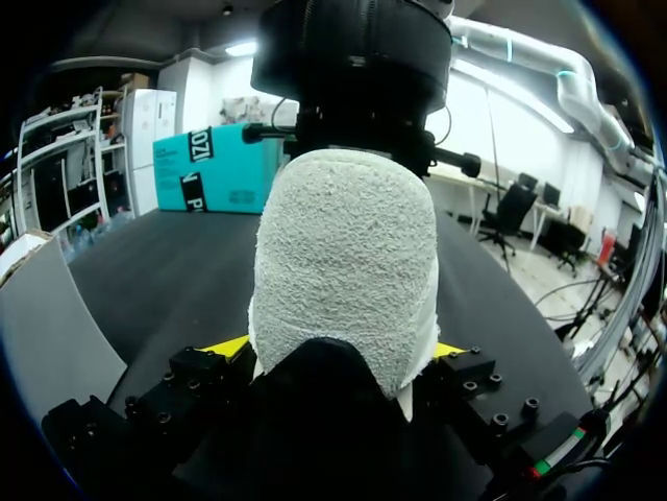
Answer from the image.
the shoe seen at [346, 251] depth estimate - 6.2 cm.
spatial distance the shoe seen at [346, 251] to the spot at pixel [385, 296] - 1.8 cm.
the spot at pixel [324, 315] observed depth - 6.3 cm.
3D distance between the spot at pixel [225, 247] and the spot at pixel [282, 349] - 22.1 cm.
